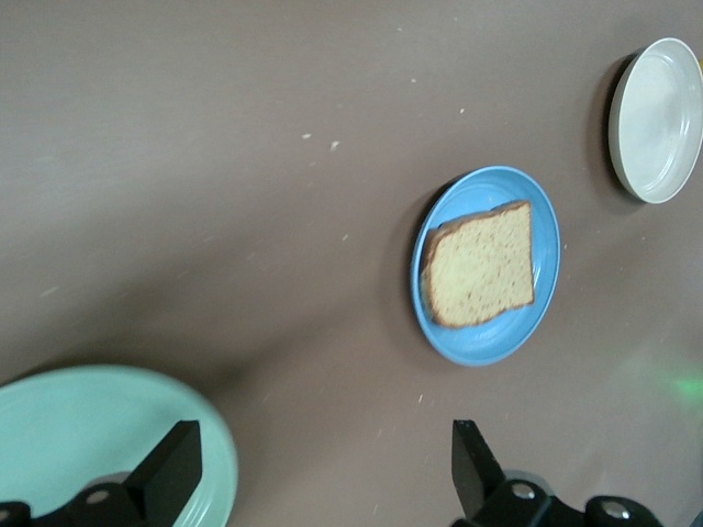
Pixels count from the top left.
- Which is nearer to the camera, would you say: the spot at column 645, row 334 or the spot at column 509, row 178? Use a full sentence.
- Out of the spot at column 645, row 334 and the spot at column 509, row 178, closest to the camera is the spot at column 509, row 178.
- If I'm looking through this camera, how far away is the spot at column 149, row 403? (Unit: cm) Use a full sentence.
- The spot at column 149, row 403 sits 29.7 cm from the camera.
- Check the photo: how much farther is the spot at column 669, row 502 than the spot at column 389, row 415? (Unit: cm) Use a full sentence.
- The spot at column 669, row 502 sits deeper in the scene than the spot at column 389, row 415, by 32.4 cm.
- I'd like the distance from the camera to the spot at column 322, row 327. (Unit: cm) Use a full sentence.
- The camera sees the spot at column 322, row 327 at a depth of 37.2 cm.
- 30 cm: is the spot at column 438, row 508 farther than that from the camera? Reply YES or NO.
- YES.
